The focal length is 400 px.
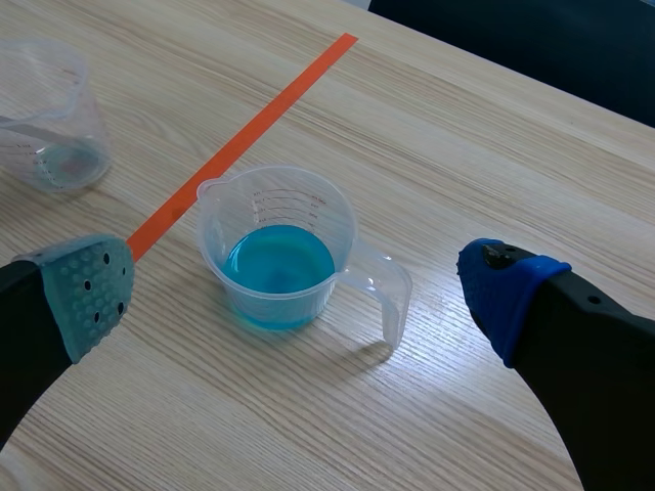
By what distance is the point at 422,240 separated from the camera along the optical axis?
1.143 feet

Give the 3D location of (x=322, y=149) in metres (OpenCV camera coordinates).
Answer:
(-0.011, -0.091, 0.390)

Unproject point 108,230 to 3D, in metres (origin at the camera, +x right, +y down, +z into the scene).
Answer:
(-0.181, -0.010, 0.320)

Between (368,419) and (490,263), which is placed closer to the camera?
(490,263)

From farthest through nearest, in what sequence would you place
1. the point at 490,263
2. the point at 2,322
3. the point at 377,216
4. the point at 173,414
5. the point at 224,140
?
the point at 224,140 > the point at 377,216 > the point at 173,414 > the point at 490,263 > the point at 2,322

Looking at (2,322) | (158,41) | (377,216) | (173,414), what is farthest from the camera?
(158,41)

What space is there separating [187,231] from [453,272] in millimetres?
223

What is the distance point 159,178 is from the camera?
35.2cm

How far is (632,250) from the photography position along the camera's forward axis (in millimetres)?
368

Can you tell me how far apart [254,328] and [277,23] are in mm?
387

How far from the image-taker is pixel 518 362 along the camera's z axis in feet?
0.310

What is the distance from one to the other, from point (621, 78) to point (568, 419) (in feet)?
1.770

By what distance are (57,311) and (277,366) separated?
210 mm

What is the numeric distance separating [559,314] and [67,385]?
29.6cm

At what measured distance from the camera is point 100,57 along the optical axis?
0.425 metres

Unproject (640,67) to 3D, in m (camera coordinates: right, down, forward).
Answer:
(0.355, -0.205, 0.458)

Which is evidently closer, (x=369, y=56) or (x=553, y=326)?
(x=553, y=326)

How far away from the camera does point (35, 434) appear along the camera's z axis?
0.801 feet

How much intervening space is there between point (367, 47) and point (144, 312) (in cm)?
39.1

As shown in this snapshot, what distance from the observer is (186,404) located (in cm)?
26.2

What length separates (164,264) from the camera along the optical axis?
1.020 feet

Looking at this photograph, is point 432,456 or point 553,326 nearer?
point 553,326

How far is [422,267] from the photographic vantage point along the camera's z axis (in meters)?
0.335
